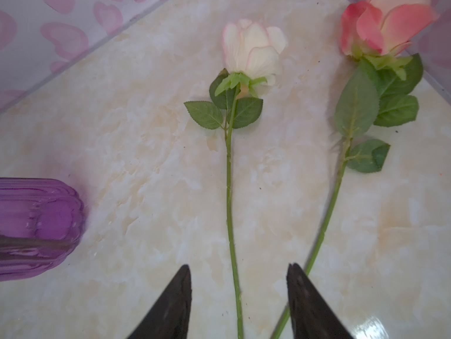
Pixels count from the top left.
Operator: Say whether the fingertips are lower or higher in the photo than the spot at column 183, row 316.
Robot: Higher.
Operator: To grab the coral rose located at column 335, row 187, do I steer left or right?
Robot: Right.
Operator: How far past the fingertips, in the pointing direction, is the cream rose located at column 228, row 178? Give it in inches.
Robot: 5 in.
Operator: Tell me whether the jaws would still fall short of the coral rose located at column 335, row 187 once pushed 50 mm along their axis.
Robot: Yes.
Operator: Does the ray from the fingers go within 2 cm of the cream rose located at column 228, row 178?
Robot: No.
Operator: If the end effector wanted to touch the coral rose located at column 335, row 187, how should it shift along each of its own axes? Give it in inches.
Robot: Right by 4 in, down by 1 in, forward by 4 in.
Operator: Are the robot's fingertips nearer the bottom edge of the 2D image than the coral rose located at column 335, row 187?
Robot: Yes.
